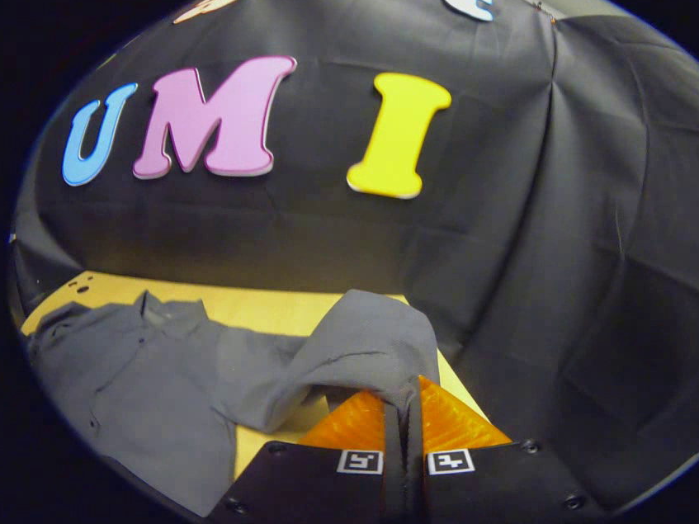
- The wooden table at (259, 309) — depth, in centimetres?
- 55.7 cm
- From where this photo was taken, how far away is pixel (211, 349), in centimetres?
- 37.4 cm
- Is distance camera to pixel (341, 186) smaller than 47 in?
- yes
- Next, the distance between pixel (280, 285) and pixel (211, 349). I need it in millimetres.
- 291 mm
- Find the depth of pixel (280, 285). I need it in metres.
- 0.642 m
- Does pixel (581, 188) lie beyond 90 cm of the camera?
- no
